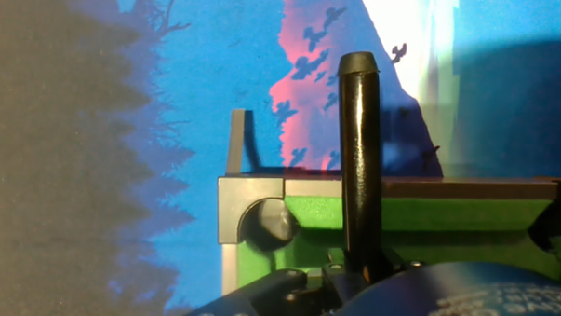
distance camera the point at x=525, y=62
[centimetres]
approximately 31.2 cm
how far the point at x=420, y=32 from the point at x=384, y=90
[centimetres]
approximately 5.1 cm
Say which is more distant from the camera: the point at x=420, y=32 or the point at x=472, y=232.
the point at x=420, y=32
